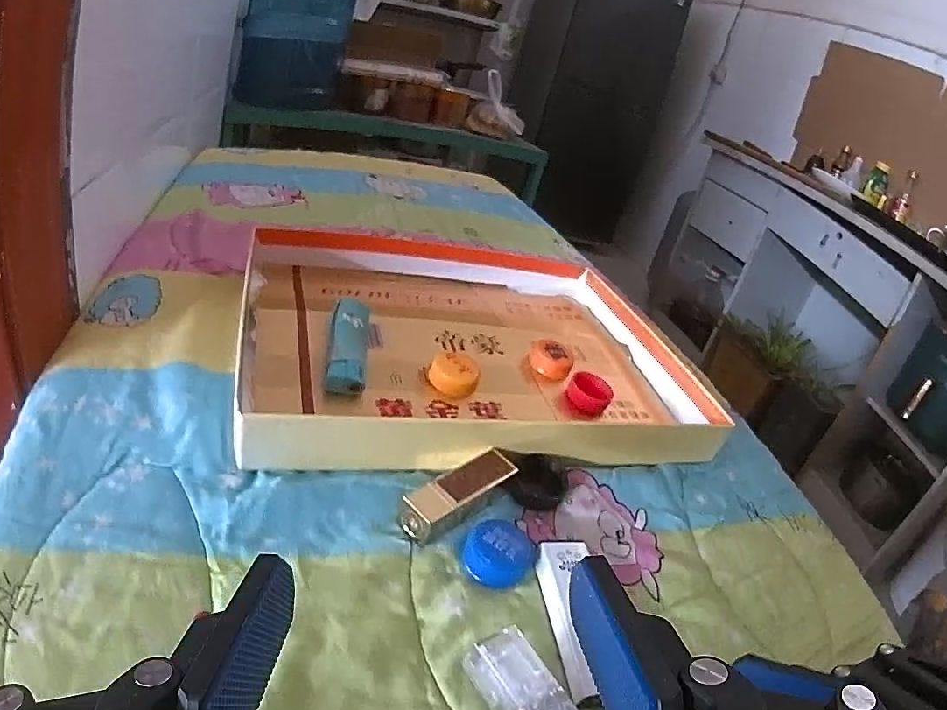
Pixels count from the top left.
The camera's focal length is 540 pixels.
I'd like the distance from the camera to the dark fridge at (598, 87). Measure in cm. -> About 192.6 cm.
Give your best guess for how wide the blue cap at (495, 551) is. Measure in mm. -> Probably around 32 mm.
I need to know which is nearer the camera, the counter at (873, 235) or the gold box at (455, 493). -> The gold box is closest.
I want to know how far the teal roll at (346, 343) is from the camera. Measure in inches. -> Depth: 12.0 in.
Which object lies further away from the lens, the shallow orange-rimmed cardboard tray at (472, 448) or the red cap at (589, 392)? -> The red cap is the more distant one.
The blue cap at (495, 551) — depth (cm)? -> Maybe 22.1 cm.
